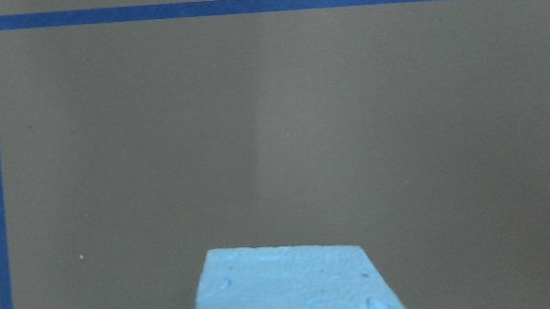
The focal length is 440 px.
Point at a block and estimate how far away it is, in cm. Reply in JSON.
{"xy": [293, 287], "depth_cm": 11.9}
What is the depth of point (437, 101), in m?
0.29
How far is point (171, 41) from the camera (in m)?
0.30
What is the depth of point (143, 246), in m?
0.30
